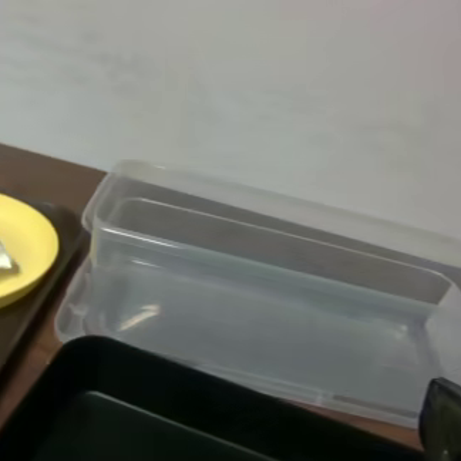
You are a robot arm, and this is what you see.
the plate at (32, 244) side relative to gripper (left/right) = left
remaining stroke from the gripper tips to the plate at (32, 244) (m) = 0.305
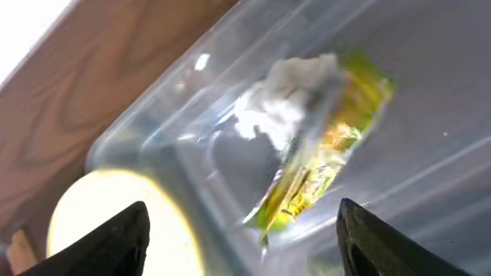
the white tissue at (285, 102) side relative to gripper (left/right) = right
remaining stroke from the gripper tips to the white tissue at (285, 102) (m) = 0.090
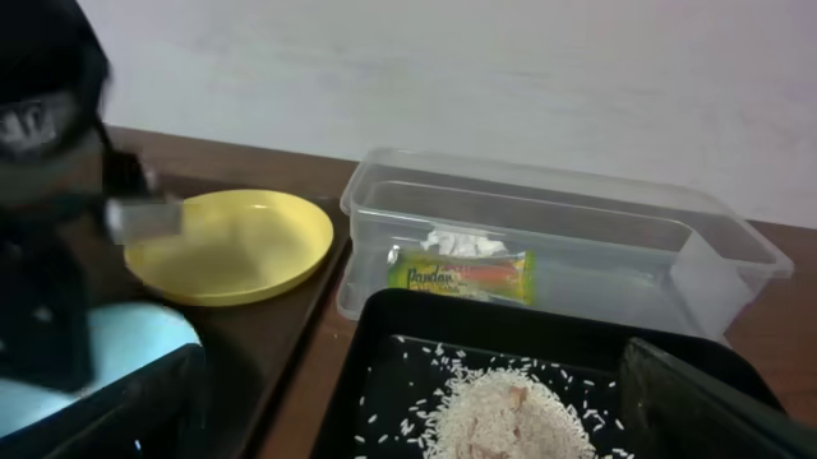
the black tray at (382, 333) side relative to gripper (left/right) = left
remaining stroke from the gripper tips to the black tray at (382, 333) (m) = 0.182
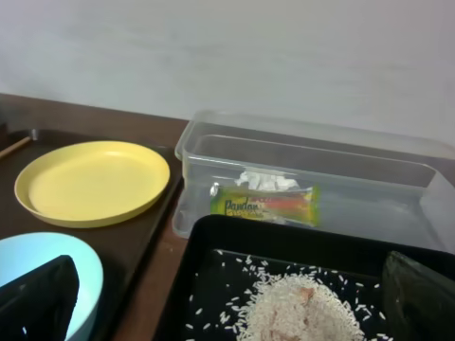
the plate at (93, 182) side relative to gripper (left/right) = left
remaining stroke from the gripper tips to the plate at (93, 182) (m) = 0.286
